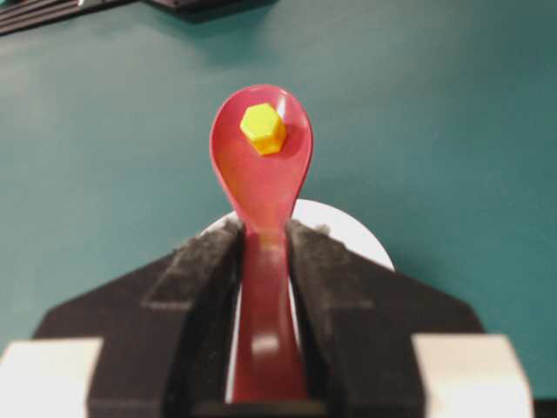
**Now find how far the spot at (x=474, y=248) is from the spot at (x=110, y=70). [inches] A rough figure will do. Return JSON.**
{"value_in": 16}

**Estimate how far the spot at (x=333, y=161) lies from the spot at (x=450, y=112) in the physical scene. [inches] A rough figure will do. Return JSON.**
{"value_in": 4}

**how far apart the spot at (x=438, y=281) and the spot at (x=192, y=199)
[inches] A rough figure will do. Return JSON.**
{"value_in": 8}

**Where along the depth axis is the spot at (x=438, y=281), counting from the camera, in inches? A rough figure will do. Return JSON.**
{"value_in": 16}

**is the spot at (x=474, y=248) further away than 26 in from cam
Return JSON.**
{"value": false}

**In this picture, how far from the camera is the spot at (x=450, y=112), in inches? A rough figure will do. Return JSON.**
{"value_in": 19}

